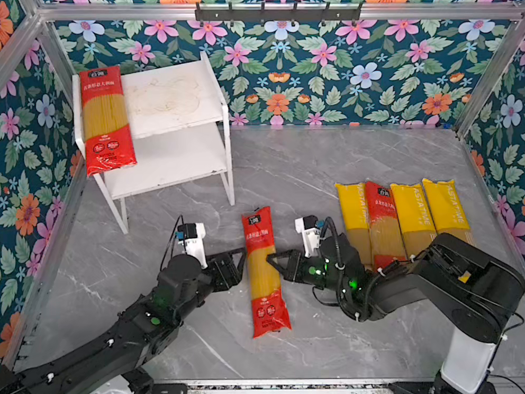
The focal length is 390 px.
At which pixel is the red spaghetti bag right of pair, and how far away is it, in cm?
(108, 138), 72.1 cm
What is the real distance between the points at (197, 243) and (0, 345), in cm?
51.7
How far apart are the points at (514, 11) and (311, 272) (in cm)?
79.1
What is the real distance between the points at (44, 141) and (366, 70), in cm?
90.8
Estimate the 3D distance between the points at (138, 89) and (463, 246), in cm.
68.8
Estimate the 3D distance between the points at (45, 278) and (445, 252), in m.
0.92
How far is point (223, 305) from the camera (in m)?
0.89
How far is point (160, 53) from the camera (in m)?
1.07
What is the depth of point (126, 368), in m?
0.59
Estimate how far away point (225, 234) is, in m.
1.00
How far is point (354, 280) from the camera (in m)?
0.74
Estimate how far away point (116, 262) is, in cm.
95.7
